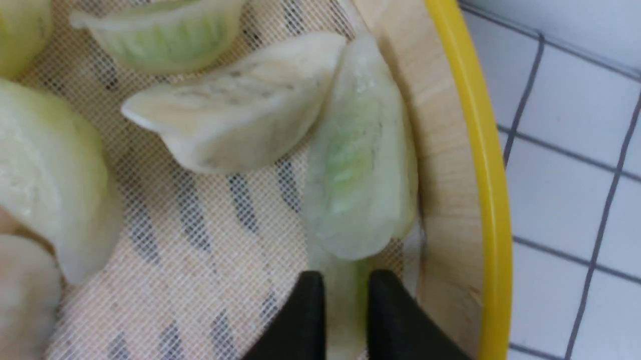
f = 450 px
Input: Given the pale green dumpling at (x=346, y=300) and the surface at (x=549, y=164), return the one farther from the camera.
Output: surface at (x=549, y=164)
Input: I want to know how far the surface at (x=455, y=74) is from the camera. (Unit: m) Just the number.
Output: 0.094
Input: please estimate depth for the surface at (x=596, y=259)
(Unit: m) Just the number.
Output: 0.185
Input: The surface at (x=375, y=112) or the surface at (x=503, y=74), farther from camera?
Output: surface at (x=503, y=74)
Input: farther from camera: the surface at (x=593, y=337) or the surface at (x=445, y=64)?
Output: surface at (x=593, y=337)
